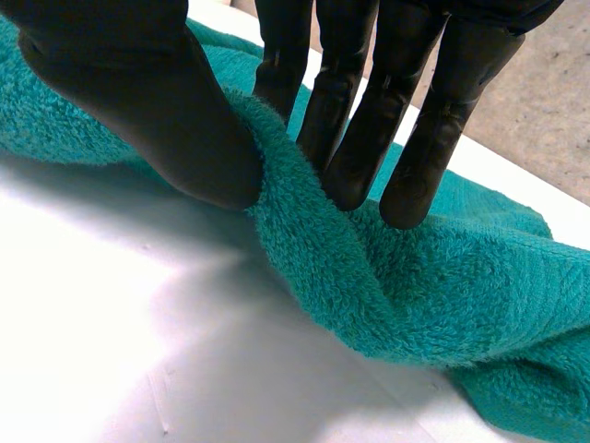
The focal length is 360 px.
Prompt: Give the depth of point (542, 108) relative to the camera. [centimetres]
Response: 53.2

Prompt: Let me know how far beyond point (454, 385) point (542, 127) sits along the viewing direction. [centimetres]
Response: 37.5

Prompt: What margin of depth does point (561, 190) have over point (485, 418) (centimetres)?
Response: 38.4

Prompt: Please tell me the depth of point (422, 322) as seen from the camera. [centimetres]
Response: 13.3

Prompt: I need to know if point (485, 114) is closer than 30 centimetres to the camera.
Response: No.

